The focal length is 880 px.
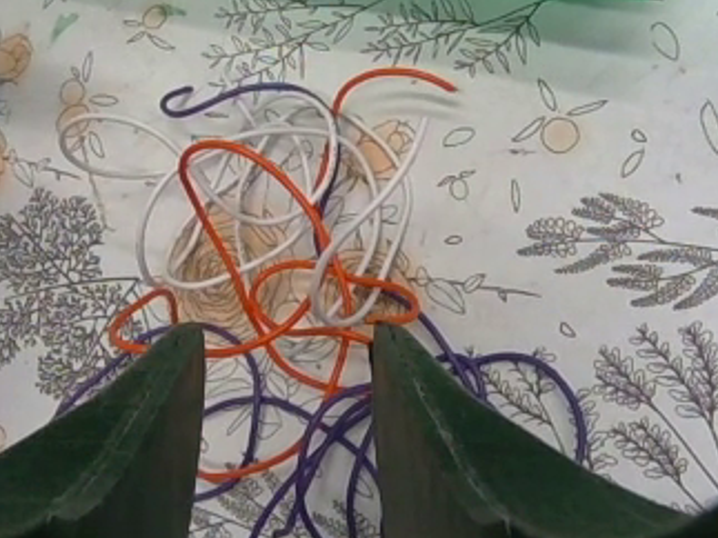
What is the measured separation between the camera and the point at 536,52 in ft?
0.745

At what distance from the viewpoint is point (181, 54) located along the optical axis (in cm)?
26.3

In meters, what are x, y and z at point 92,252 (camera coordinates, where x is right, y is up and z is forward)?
(-0.082, 0.005, 0.263)

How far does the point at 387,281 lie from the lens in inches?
8.91

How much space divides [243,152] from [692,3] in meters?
0.121

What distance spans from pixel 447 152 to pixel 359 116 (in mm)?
28

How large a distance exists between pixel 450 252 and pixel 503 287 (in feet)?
0.054

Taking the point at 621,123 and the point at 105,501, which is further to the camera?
the point at 621,123

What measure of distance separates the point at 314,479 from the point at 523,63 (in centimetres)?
12.0

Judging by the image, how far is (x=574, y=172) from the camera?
0.719 feet

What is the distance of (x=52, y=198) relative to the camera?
27.1 cm

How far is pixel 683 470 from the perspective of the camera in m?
0.201

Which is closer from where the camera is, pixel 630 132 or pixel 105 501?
pixel 105 501

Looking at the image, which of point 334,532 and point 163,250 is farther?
point 163,250

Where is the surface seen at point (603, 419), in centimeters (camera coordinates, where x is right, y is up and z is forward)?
(5.6, -3.5, 20.8)

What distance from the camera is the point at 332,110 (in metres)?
0.243

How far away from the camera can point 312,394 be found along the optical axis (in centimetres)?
23.1

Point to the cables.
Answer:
[276, 247]
